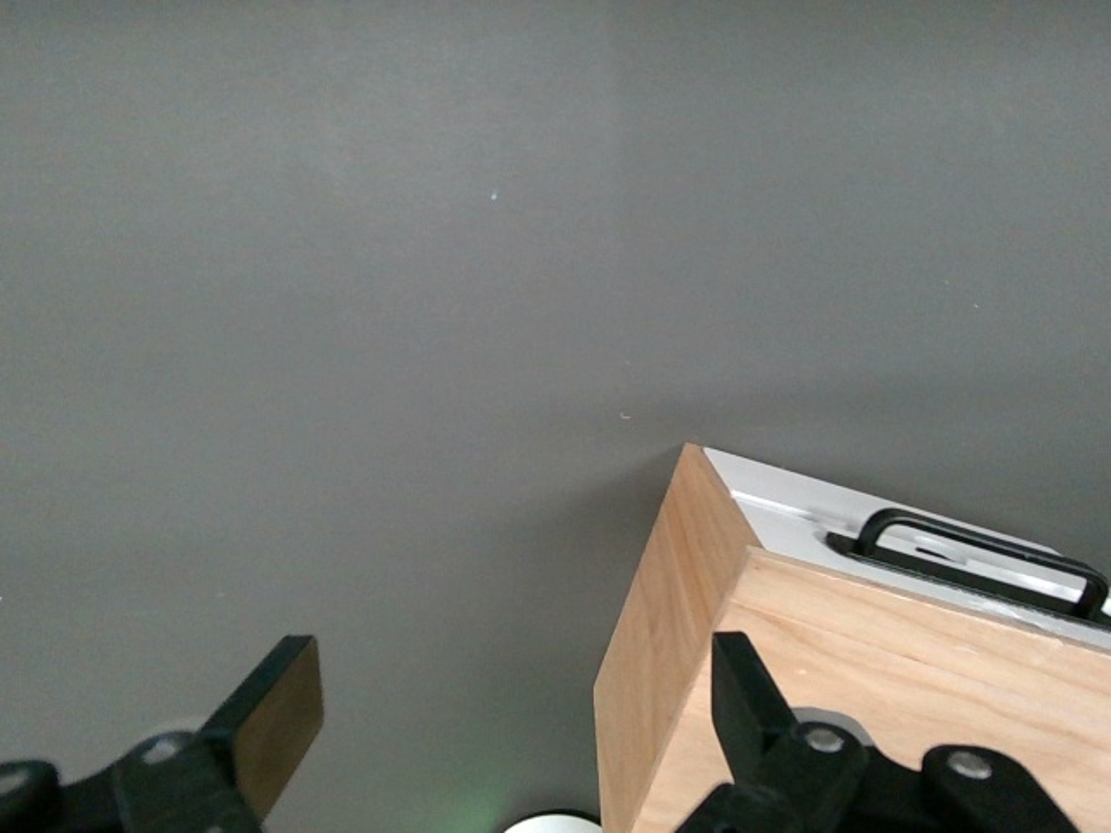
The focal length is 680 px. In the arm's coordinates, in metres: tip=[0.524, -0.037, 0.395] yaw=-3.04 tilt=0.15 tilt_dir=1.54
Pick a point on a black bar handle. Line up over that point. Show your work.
Black bar handle: pixel (993, 542)
Going straight down, the gripper lands at: (557, 382)
Error right in the picture ≈ 0.274 m
Error up in the picture ≈ -0.078 m
Picture right, in the arm's axes = (cos(yaw), sin(yaw)) = (cos(-3.04), sin(-3.04)) = (-0.995, -0.101)
Picture up, in the arm's axes = (-sin(yaw), cos(yaw)) = (0.101, -0.995)
Move = error right × picture right + error up × picture up = 0.274 × (-0.995, -0.101) + (-0.078) × (0.101, -0.995) = (-0.281, 0.050) m
New position = tip + move = (0.524, -0.037) + (-0.281, 0.050) = (0.243, 0.013) m
Length of the move = √((-0.281)² + 0.050²) = 0.285 m
Lined up before moving (within 0.02 m)? 0.285 ≥ 0.02, so no
